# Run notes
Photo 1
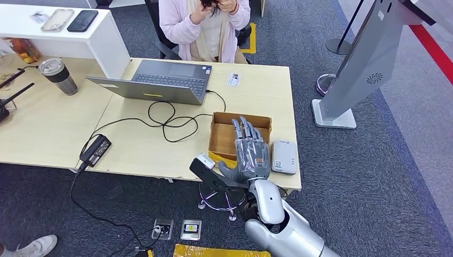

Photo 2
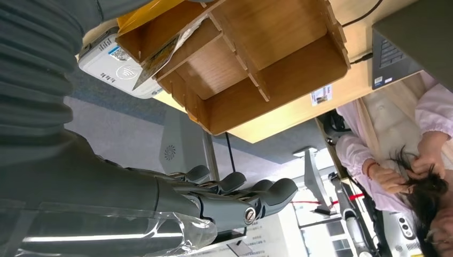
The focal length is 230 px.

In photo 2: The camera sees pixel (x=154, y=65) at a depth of 220 mm.
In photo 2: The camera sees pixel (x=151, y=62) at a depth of 239 mm.
